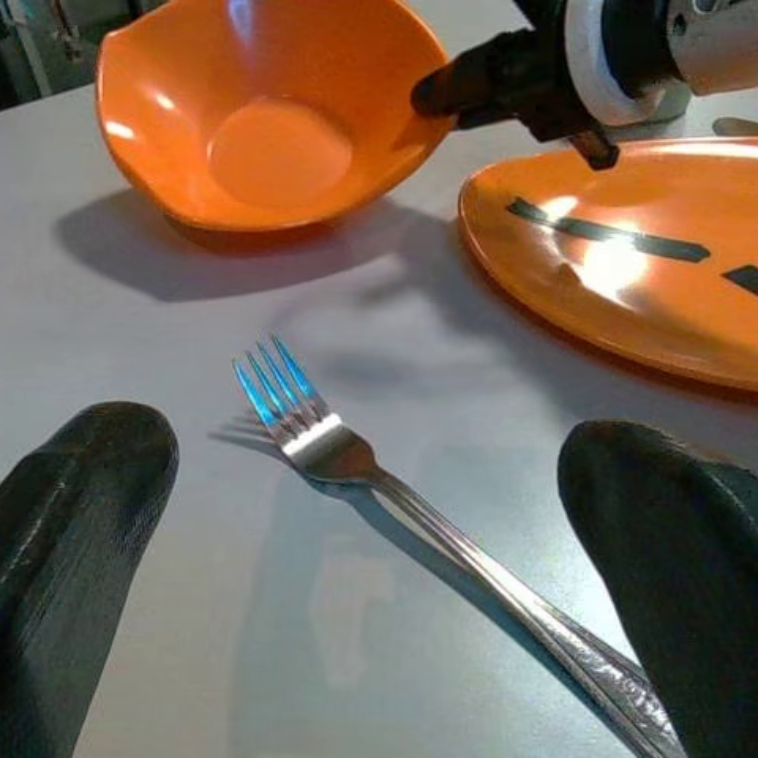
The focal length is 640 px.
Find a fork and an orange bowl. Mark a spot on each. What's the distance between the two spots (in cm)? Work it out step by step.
Fork: at (322, 449), depth ≈ 23.1 cm
Orange bowl: at (255, 114), depth ≈ 40.3 cm
Offset in the image plane ≈ 19.6 cm
Depth offset = 40.3 - 23.1 = 17.2 cm
Distance = √(offset in the image plane² + depth offset²) = √(19.6² + 17.2²) = 26.1 cm
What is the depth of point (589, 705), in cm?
16.0
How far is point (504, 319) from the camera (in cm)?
28.0
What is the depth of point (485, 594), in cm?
18.5
